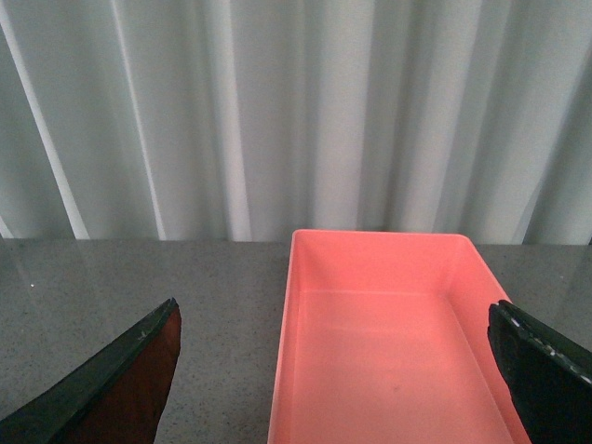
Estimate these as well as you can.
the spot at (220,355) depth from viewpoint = 45.6cm.
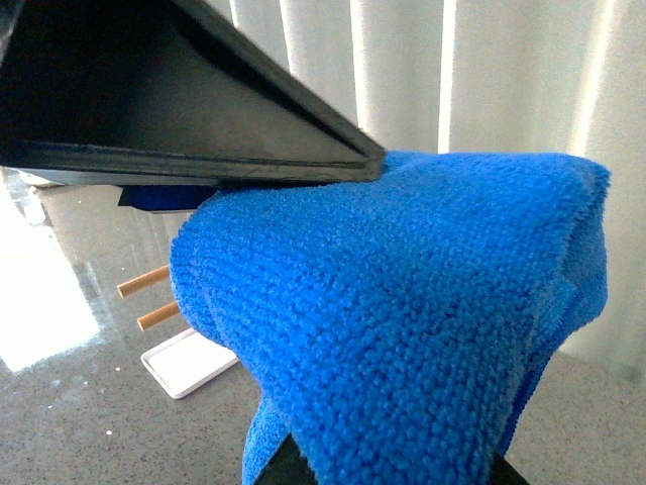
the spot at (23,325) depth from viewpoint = 67.8cm.
